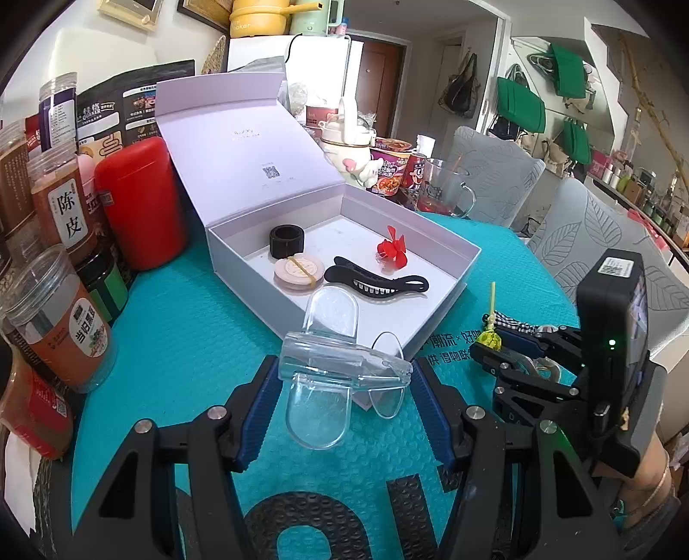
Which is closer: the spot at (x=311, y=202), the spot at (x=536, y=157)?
spot at (x=311, y=202)
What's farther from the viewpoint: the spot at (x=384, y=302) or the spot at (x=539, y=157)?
spot at (x=539, y=157)
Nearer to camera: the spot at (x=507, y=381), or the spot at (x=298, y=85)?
spot at (x=507, y=381)
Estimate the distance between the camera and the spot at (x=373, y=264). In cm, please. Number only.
32.0
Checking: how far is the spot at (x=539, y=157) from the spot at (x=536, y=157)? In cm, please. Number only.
5.1
